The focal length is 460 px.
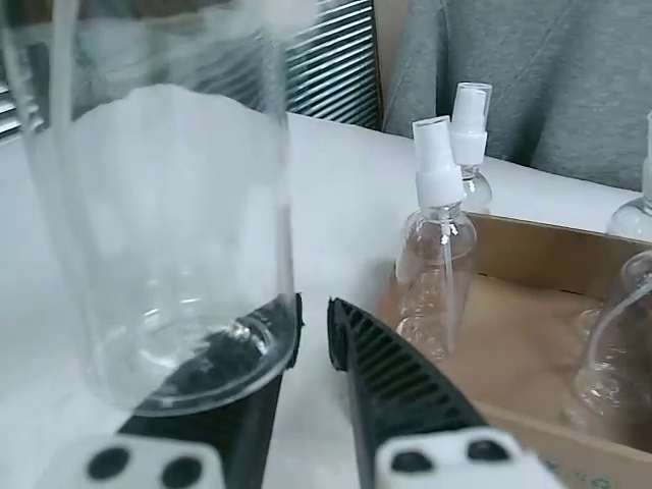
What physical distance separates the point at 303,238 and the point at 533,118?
262mm

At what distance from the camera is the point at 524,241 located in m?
0.330

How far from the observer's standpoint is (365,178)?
544mm

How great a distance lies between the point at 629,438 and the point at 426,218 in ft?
0.558

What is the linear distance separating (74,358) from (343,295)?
7.90 inches

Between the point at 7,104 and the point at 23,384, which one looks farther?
the point at 7,104

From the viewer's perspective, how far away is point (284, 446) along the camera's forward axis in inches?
10.45

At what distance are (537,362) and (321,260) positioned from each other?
19.3cm

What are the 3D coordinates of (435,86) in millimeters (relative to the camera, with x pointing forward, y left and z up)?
(539, -115, 186)

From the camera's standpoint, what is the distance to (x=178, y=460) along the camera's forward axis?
0.242 feet

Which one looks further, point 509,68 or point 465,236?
point 509,68

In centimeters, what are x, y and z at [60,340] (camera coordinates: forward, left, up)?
(34.1, 20.5, -7.1)

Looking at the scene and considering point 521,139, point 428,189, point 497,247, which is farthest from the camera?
point 521,139

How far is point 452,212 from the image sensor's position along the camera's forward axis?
0.248 meters

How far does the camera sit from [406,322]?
0.931 ft

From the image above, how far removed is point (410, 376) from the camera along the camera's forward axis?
3.98 inches

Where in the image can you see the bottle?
[173,234]

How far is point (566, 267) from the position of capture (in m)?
0.326
